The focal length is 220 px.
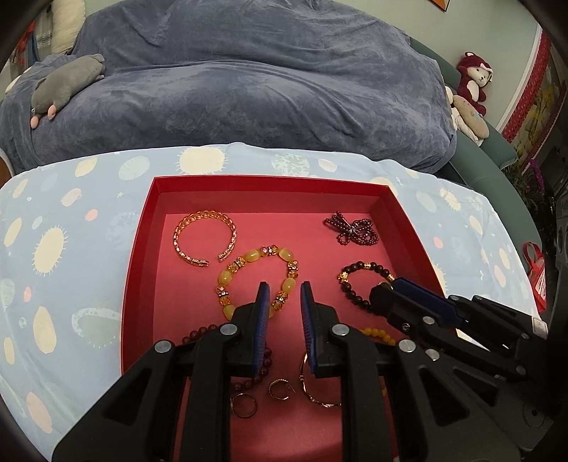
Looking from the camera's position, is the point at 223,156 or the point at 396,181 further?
the point at 396,181

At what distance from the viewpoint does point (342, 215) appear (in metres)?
0.243

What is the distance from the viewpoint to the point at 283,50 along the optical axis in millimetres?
747

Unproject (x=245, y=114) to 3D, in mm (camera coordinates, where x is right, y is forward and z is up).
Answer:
(-120, 603, 361)

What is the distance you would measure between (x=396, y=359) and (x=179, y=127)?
724 millimetres

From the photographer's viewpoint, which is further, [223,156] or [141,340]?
[223,156]

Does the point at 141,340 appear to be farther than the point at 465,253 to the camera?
No

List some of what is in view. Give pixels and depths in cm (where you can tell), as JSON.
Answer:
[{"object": "blue blanket mound", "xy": [249, 89], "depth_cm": 58.2}, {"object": "grey plush", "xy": [60, 89]}, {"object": "gold cuff bangle", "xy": [204, 236]}, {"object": "dark bead bracelet", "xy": [359, 281]}, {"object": "red tray", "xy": [142, 249], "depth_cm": 13.6}, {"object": "yellow chunky bead bracelet", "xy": [257, 277]}]

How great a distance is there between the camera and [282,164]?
0.926 feet

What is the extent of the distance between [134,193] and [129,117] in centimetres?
53.1

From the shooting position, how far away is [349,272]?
0.198 m

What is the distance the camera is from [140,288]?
0.125 m

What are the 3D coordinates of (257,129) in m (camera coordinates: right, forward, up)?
(-0.088, 0.647, 0.325)

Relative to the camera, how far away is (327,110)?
655 millimetres

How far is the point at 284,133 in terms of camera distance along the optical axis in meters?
0.675

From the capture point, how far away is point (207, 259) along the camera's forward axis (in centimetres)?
18.2

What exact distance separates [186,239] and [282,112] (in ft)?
1.927

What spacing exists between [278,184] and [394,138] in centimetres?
78.7
